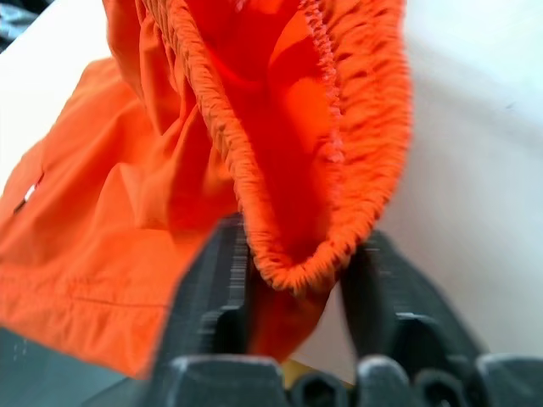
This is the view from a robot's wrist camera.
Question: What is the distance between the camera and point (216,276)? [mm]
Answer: 62 millimeters, roughly.

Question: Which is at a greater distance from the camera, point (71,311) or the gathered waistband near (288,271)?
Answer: Probably point (71,311).

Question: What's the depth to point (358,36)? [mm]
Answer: I'd say 76 millimeters.

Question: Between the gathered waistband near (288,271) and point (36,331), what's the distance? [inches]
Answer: About 5.8 inches, straight-line.

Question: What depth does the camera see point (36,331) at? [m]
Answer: Depth: 0.150 meters.

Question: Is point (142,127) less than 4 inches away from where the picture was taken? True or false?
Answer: false

